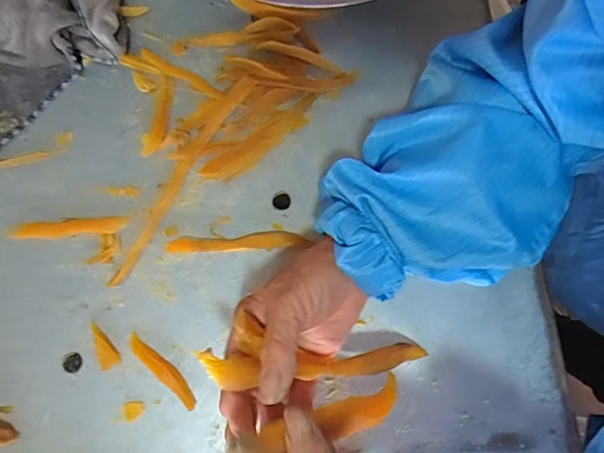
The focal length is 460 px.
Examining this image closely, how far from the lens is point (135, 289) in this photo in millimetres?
364

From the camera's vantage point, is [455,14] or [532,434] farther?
[455,14]

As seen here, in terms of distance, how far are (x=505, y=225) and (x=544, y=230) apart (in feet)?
0.161

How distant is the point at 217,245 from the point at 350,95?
16.8 cm

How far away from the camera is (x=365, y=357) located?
1.047 ft

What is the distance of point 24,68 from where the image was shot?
15.22 inches

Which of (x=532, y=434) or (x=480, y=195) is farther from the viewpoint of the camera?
(x=532, y=434)

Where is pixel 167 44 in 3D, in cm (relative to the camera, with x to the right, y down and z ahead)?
(-11.9, -16.0, 40.9)

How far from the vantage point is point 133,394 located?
0.349 m

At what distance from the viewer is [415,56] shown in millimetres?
404

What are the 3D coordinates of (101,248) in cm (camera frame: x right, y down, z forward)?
(-15.9, 1.8, 36.8)

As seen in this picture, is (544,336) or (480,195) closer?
(480,195)

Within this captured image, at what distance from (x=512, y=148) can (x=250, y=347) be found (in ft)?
0.693

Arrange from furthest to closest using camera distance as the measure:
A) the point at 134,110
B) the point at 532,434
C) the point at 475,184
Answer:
the point at 134,110 → the point at 532,434 → the point at 475,184

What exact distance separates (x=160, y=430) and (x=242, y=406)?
10.8cm

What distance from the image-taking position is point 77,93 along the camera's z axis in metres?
0.396

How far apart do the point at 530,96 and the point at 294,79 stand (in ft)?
0.579

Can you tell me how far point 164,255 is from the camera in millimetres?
367

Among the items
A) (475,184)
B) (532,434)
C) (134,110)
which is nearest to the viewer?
(475,184)

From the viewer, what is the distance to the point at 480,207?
0.295m

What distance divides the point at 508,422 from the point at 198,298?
0.821ft

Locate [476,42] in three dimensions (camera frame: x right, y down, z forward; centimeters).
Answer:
(12.3, -12.9, 32.6)

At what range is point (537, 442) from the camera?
0.339m
